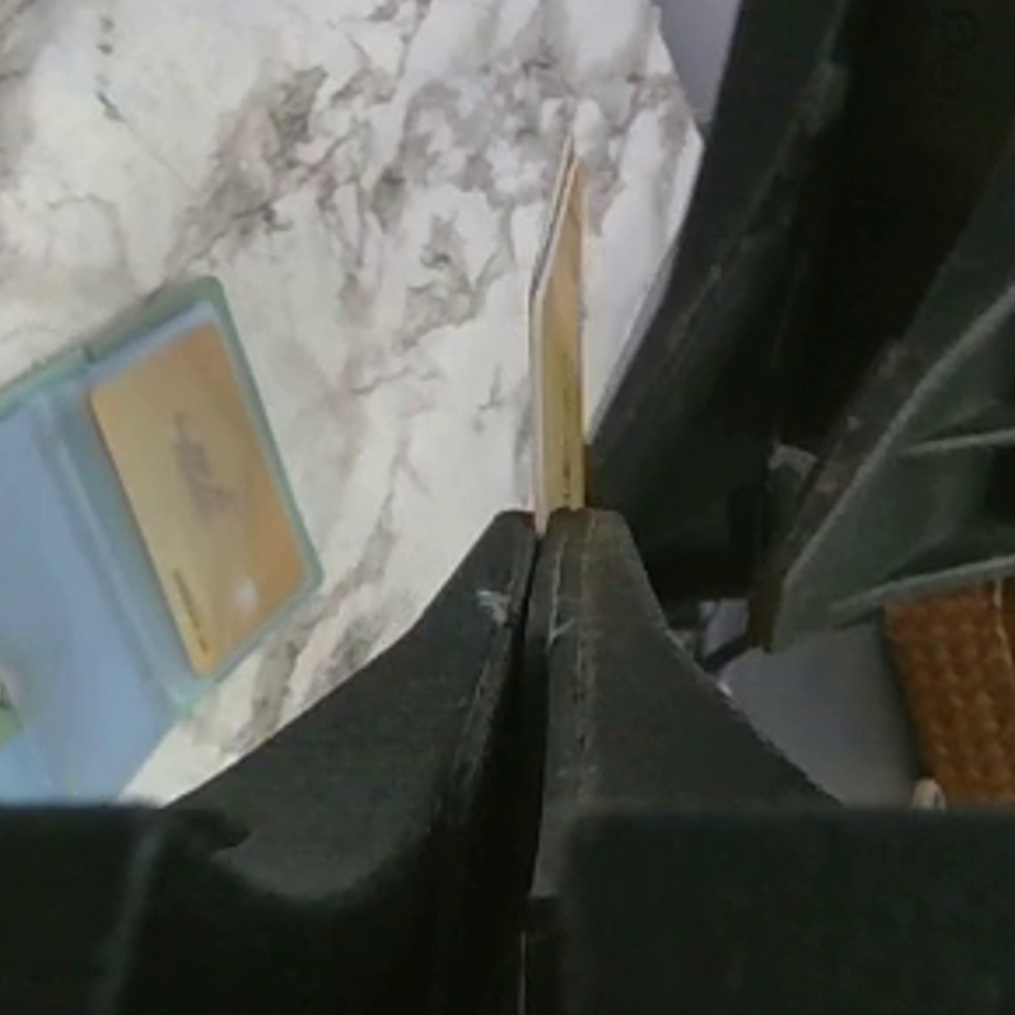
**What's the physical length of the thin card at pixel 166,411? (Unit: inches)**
Best guess, 3.4in.

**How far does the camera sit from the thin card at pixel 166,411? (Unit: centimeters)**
41.2cm or so.

